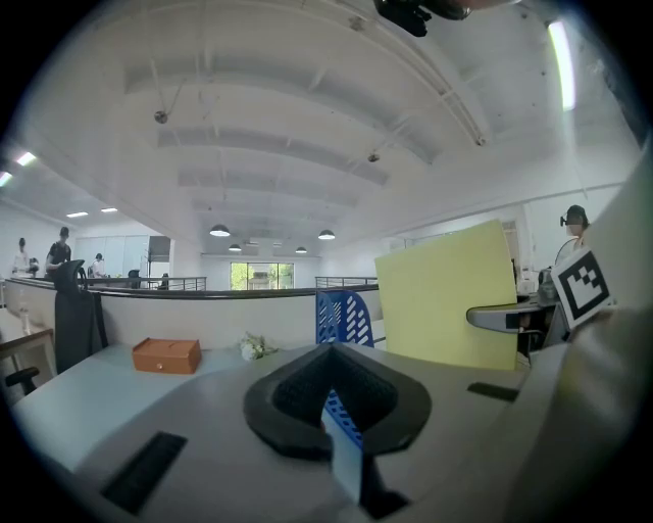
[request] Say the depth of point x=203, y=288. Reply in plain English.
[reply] From the viewpoint of this photo, point x=203, y=288 is 505.3 cm away.
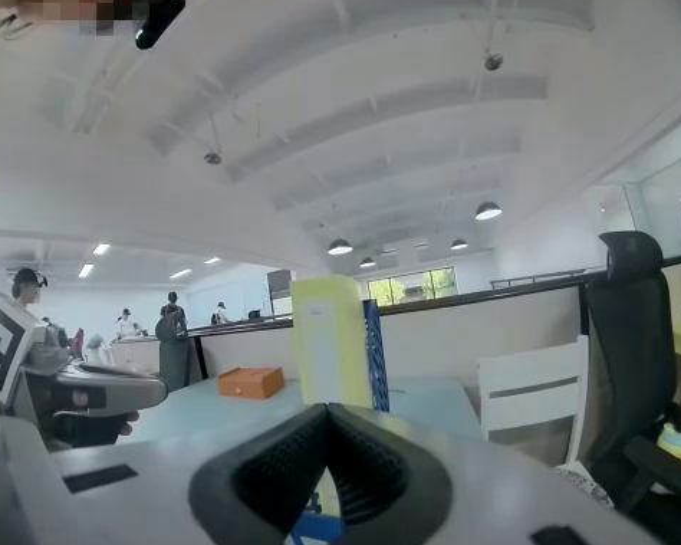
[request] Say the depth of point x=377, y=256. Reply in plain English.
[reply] From the viewpoint of this photo, point x=377, y=256 is 662.7 cm away.
